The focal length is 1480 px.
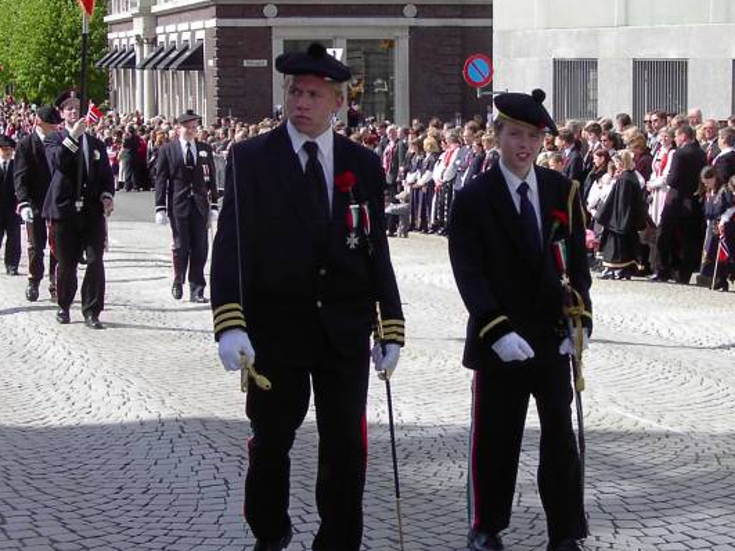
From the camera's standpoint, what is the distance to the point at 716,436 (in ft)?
28.5

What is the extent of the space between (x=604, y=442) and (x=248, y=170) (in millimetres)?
3568

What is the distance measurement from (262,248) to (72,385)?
5.57 m

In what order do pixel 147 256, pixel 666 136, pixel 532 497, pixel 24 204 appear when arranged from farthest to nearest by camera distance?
pixel 147 256, pixel 666 136, pixel 24 204, pixel 532 497

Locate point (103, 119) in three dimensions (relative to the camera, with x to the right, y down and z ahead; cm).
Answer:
(-911, -537, 5115)

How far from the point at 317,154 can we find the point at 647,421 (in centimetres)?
411

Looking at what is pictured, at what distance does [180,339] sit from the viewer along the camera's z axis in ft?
42.9

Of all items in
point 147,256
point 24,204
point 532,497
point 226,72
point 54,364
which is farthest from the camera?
point 226,72

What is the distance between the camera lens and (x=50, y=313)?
50.2 feet

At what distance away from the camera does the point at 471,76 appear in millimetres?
27987

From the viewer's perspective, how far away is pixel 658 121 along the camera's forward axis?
19.5m

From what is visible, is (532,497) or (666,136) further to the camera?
(666,136)

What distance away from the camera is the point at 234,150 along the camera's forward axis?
5.68 meters

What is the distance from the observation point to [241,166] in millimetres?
5698

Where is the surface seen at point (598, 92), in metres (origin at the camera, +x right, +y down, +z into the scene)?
(4.35, -3.45, 27.71)

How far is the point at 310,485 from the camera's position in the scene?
294 inches

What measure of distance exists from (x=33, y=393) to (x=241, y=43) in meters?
38.0

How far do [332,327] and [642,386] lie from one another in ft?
17.3

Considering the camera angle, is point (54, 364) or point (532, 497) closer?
point (532, 497)

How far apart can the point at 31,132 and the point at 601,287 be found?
6.62 metres

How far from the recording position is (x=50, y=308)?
1583cm

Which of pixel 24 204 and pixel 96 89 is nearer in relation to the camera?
pixel 24 204

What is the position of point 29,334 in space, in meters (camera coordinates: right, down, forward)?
(-3.13, 0.54, 13.84)
